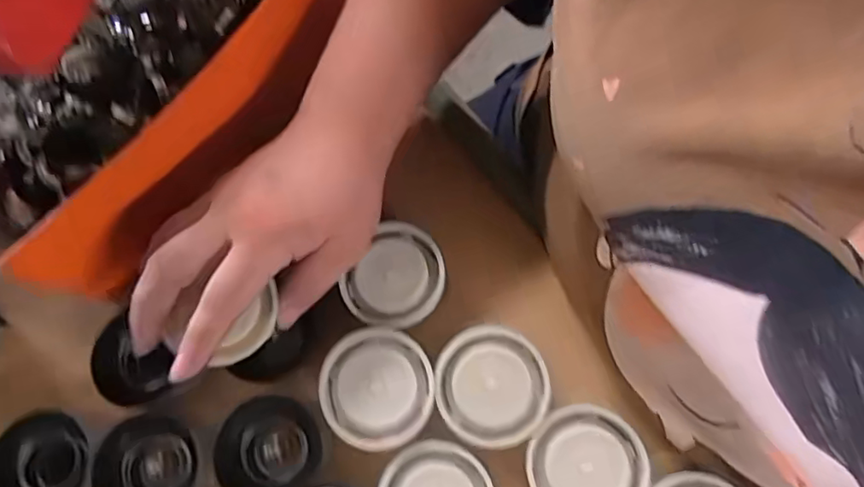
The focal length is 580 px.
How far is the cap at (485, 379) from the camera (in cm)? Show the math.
Opposite edges: (492, 324), (492, 449)
True size: about 6.9 cm
Size in the image = 449 - 324 = 125 px
Distance from the camera = focal length * true size / size in the image = 580 * 6.9 / 125 = 32.0 cm
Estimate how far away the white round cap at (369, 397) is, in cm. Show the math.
Opposite edges: (376, 326), (376, 451)
True size: about 7.0 cm
Size in the image = 451 - 326 = 125 px
Distance from the camera = focal length * true size / size in the image = 580 * 7.0 / 125 = 32.5 cm
